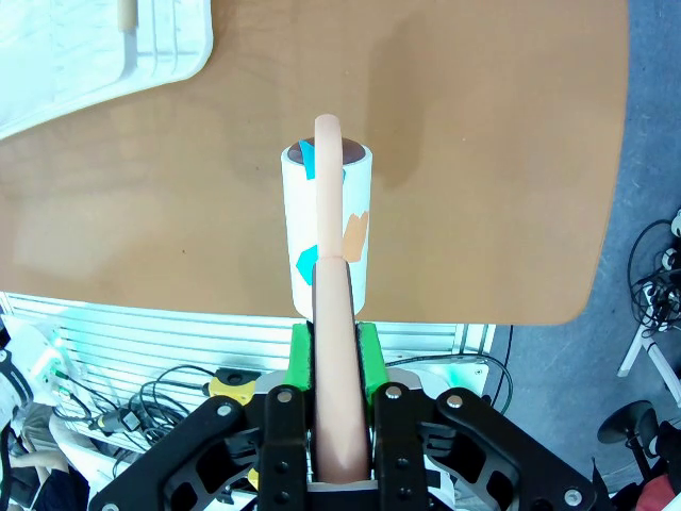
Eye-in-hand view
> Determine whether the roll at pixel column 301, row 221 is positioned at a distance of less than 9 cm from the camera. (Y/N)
N
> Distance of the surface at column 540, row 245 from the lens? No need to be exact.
0.37 m
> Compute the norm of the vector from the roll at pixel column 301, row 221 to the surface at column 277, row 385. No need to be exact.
0.11 m
